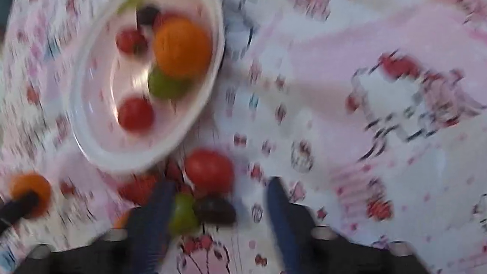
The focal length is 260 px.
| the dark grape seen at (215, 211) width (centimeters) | 3 |
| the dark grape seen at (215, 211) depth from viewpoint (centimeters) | 16 |
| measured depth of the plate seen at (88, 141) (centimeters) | 24 |
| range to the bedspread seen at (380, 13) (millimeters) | 134 |
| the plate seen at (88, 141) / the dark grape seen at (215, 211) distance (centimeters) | 16 |
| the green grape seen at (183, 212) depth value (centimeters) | 17 |
